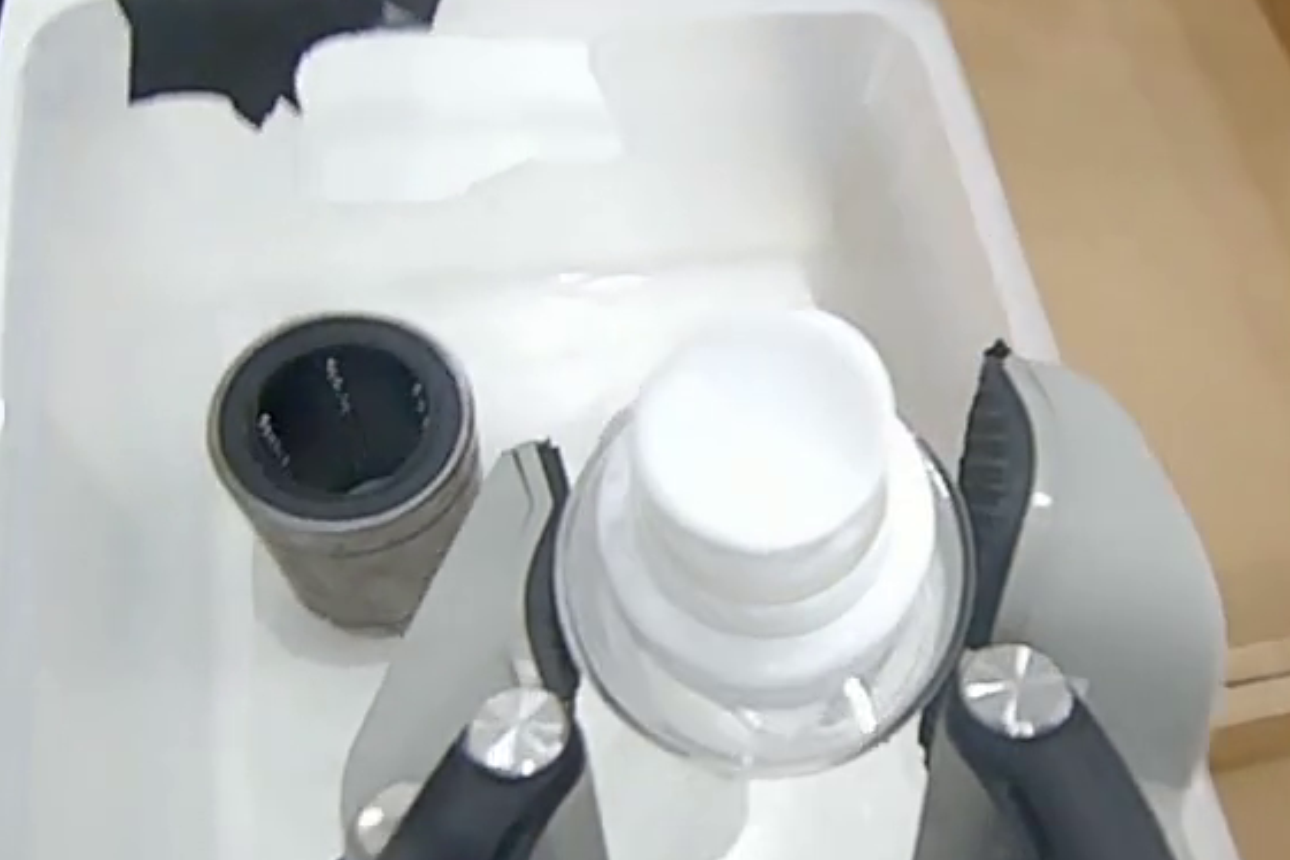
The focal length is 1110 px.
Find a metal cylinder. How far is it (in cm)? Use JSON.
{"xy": [346, 421], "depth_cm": 24.9}
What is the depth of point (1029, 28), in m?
0.400
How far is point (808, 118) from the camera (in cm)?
29.0
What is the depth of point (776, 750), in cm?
9.9
